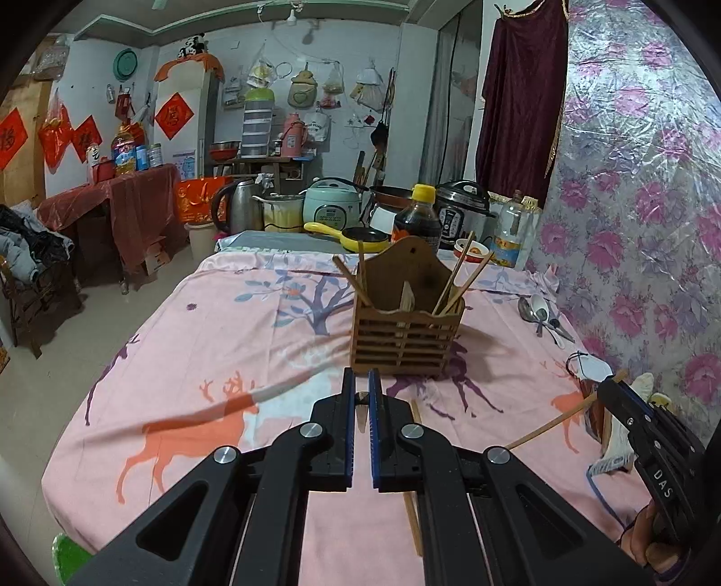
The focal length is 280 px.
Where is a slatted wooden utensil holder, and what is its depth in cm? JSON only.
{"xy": [391, 341], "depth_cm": 37.5}
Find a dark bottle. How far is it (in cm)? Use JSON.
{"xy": [419, 218], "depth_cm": 37.6}
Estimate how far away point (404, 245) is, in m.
0.370
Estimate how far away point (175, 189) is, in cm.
161.4
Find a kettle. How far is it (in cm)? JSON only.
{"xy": [244, 214], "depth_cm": 95.2}
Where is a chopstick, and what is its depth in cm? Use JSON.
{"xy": [436, 304], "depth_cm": 40.9}
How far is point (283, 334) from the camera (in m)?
0.459
